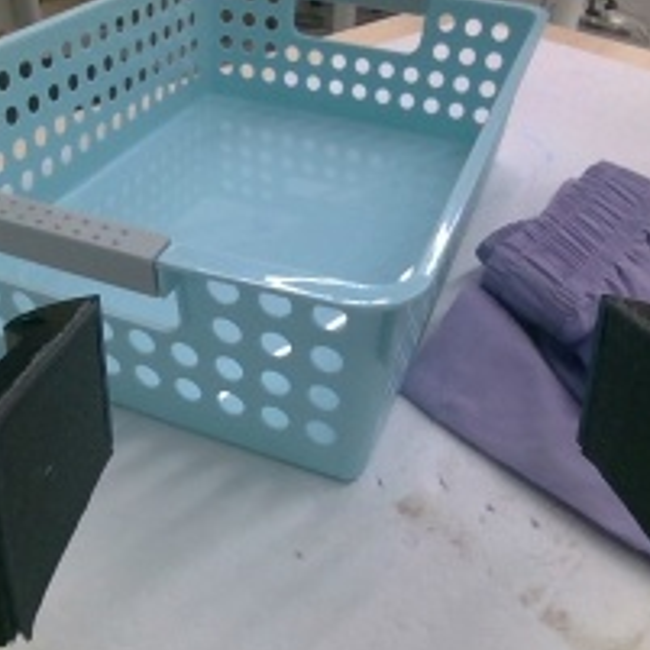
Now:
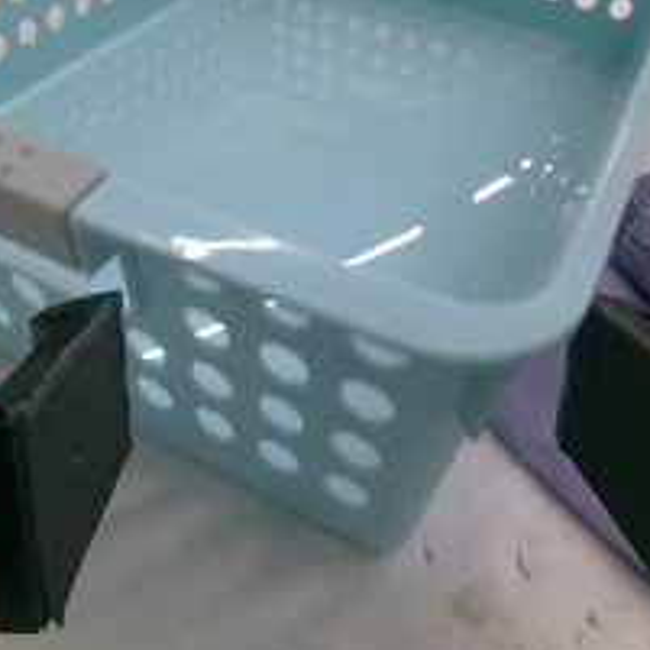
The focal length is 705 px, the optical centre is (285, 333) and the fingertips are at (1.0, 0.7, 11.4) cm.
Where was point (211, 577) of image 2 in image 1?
[237, 507]
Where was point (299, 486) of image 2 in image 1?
[289, 440]
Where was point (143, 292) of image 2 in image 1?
[187, 313]
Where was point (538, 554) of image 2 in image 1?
[452, 474]
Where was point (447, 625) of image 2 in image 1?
[397, 519]
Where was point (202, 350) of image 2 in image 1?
[222, 348]
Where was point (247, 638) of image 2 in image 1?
[266, 539]
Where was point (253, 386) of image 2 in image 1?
[257, 366]
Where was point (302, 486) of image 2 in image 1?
[292, 439]
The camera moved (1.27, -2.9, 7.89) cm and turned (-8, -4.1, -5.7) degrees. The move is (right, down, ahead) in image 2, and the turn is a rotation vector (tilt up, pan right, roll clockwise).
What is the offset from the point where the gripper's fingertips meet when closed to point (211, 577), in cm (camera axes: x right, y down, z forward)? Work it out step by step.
In image 1: (237, 507)
Lens distortion: small
With the camera's turn undone = (237, 507) rotated by (8, 4.1, 5.7) degrees = (276, 402)
Parallax in y = 402 - 577 = -175 px
Pixels from centre = 402 - 333 = 69 px
Depth = (focal length × move down - pixels from centre × move ahead) / parallax = (705 × (-2.9) - 69 × 7.89) / (-175) = (-2044.5 - 544.41) / (-175) = -2588.91 / (-175) = 14.8 cm
Right of the camera = (x - centre x) × depth / focal length = (211 - 285) × 14.8 / 705 = -1.6 cm
Down from the camera = (y - centre y) × depth / focal length = (577 - 333) × 14.8 / 705 = 5.1 cm
Offset = (right, down, depth) - fingertips = (-1.6, 5.1, 14.8) - (1.0, 0.7, 11.4) = (-2.6, 4.4, 3.4) cm
Is that point where the fingertips would close? no
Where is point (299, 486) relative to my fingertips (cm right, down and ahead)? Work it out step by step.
In image 1: (289, 440)
Lens distortion: small
With the camera's turn undone = (289, 440) rotated by (8, 4.1, 5.7) degrees = (334, 343)
Parallax in y = 343 - 486 = -143 px
Pixels from centre = 343 - 333 = 10 px
Depth = (focal length × move down - pixels from centre × move ahead) / parallax = (705 × (-2.9) - 10 × 7.89) / (-143) = (-2044.5 - 78.9) / (-143) = -2123.4 / (-143) = 14.8 cm
Right of the camera = (x - centre x) × depth / focal length = (299 - 285) × 14.8 / 705 = 0.3 cm
Down from the camera = (y - centre y) × depth / focal length = (486 - 333) × 14.8 / 705 = 3.2 cm
Offset = (right, down, depth) - fingertips = (0.3, 3.2, 14.8) - (1.0, 0.7, 11.4) = (-0.7, 2.5, 3.4) cm
Is that point where the fingertips would close? no
